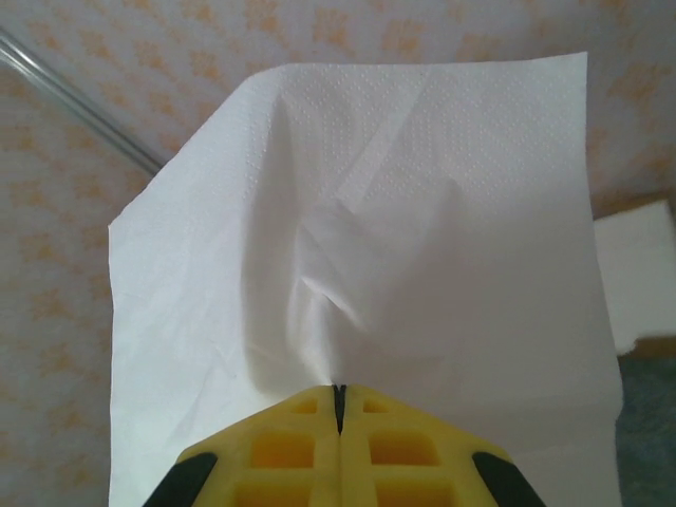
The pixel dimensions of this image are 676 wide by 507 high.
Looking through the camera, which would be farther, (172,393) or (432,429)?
(172,393)

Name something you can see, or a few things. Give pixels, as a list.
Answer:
- white napkin (359, 243)

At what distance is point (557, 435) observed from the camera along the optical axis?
5.33 inches

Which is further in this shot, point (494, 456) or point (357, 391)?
point (357, 391)

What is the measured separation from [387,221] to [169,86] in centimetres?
66.6

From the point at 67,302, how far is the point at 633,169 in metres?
0.902

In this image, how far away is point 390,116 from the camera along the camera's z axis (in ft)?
0.501

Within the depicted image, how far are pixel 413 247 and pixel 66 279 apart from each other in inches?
28.93

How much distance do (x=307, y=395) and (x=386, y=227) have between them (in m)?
0.082

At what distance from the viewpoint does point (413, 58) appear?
532mm

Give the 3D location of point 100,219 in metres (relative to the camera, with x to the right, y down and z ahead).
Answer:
(-0.445, -0.057, 0.756)

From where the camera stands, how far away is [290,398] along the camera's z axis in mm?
82

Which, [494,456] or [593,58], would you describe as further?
[593,58]

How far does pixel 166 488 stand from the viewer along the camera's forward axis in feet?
0.178

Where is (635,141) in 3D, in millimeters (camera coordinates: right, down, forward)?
(386, -144, 539)

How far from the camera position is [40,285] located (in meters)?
0.661

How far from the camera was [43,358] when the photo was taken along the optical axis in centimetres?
64.8

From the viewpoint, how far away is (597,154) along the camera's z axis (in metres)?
0.572
